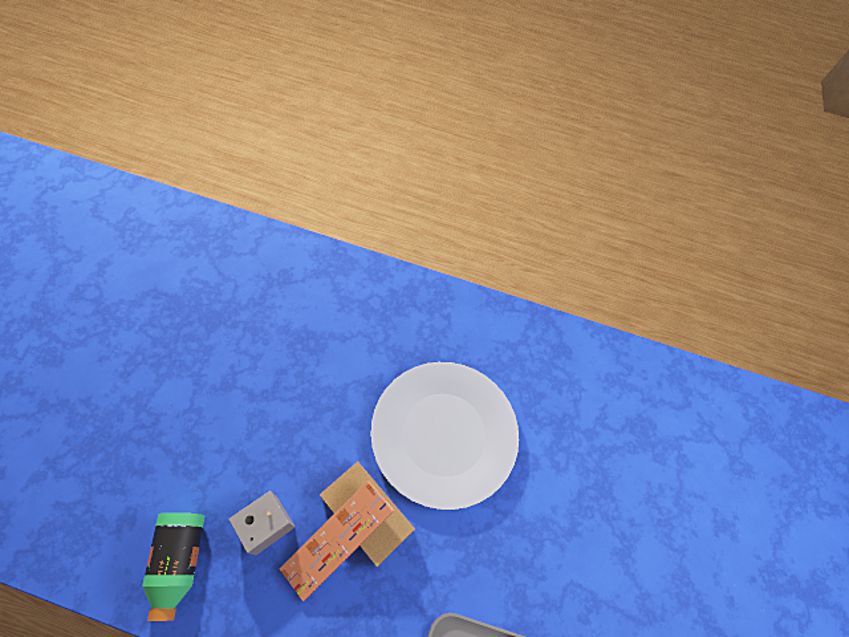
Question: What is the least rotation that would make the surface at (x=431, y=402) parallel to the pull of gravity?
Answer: 89°

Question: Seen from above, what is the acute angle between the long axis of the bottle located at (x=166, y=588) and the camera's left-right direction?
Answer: 89°

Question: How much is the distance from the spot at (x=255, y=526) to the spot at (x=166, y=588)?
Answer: 12 centimetres

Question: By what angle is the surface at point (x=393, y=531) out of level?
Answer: 0°

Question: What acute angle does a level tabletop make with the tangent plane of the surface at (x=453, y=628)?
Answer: 0°

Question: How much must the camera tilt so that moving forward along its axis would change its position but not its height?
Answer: 62°

